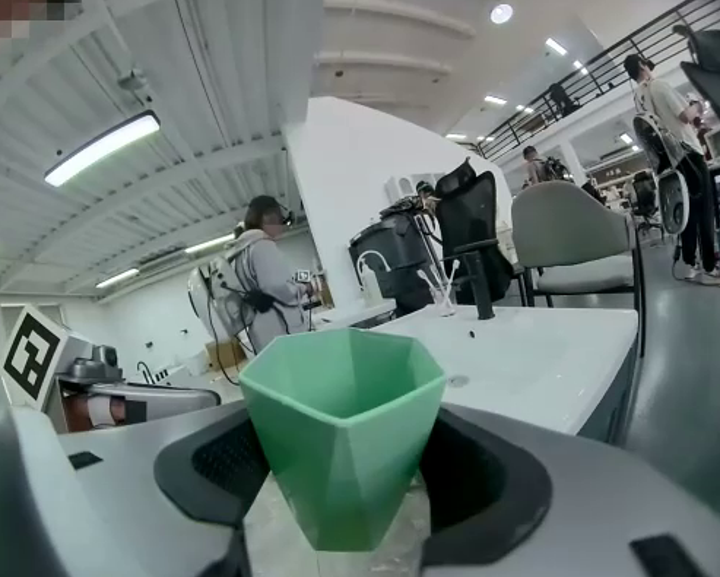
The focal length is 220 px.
Operator: Guess how far the green faceted cup is from the lens.
Robot: Around 4 cm.
